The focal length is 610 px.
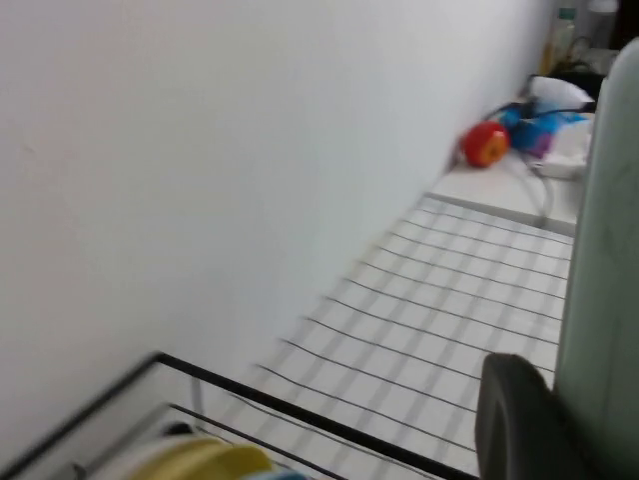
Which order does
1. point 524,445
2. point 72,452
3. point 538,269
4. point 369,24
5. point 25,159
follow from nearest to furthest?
point 524,445, point 25,159, point 72,452, point 369,24, point 538,269

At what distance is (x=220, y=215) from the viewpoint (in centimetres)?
52.1

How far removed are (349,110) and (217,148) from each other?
8.87 inches

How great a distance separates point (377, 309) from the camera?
756mm

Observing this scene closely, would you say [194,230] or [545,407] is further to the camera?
[194,230]

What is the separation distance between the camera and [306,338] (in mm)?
708

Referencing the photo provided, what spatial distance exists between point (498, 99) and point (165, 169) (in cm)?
89.3

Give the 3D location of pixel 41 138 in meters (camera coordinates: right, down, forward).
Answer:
(-0.161, -0.062, 0.352)

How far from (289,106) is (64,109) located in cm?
24.4

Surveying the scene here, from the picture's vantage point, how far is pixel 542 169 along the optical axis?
3.542 ft

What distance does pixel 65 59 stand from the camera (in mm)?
351

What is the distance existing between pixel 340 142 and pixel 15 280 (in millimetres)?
395

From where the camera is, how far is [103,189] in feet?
1.317

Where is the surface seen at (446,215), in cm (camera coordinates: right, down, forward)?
(20.3, -4.9, 98.7)

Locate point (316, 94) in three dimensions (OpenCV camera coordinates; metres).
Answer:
(-0.006, -0.149, 0.600)

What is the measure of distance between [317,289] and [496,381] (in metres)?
0.628

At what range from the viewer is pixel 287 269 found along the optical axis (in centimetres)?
65.2

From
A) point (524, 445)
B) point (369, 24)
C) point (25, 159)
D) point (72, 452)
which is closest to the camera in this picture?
point (524, 445)

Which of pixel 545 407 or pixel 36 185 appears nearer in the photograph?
pixel 545 407

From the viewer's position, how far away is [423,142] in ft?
2.955

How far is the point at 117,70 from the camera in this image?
15.12 inches

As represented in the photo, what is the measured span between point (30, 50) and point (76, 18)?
0.115 ft

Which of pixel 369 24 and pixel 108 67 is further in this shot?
pixel 369 24
